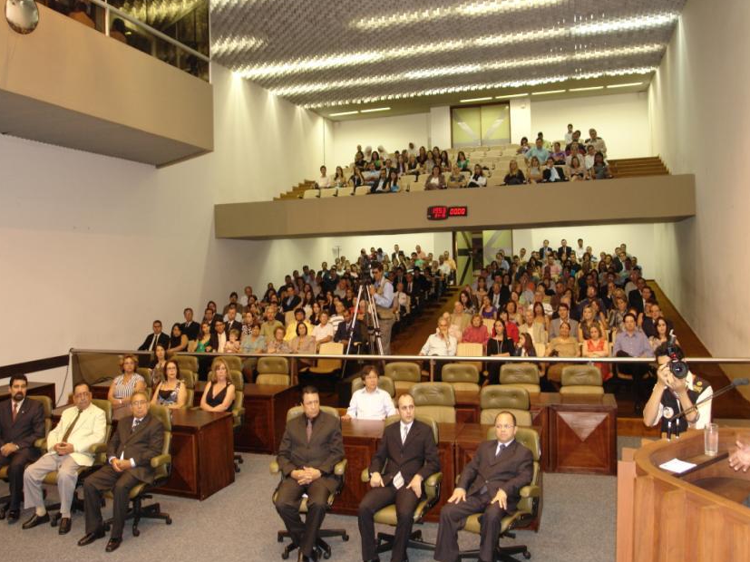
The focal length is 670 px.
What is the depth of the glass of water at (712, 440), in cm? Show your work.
Endpoints: (711, 423), (711, 456)
True size ≈ 15.1 cm
Size in the image = 456 − 423 = 33 px
Depth = focal length × true size ÷ size in the image = 670 × 15.1 ÷ 33 = 306.6 cm
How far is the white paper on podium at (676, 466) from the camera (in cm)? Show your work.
Endpoints: (659, 466), (698, 466)
True size ≈ 16.4 cm
Size in the image = 698 − 659 = 39 px
Depth = focal length × true size ÷ size in the image = 670 × 16.4 ÷ 39 = 281.7 cm
